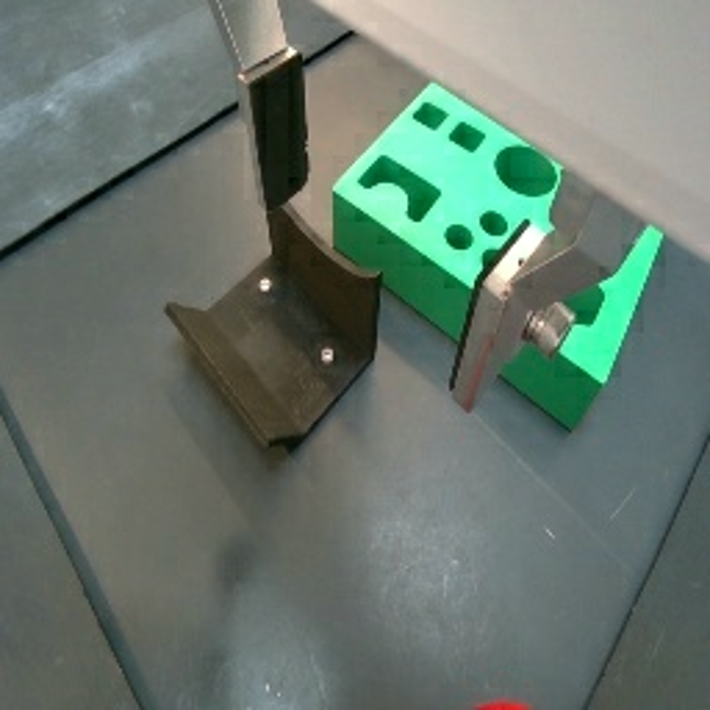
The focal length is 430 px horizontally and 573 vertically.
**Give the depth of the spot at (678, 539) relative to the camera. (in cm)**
27.1

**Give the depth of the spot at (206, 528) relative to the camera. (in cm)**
28.5

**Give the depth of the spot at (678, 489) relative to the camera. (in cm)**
29.8

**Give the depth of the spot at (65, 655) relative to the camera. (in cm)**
22.9

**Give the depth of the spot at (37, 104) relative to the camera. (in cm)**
39.7

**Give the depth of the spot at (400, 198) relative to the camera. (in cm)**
35.1

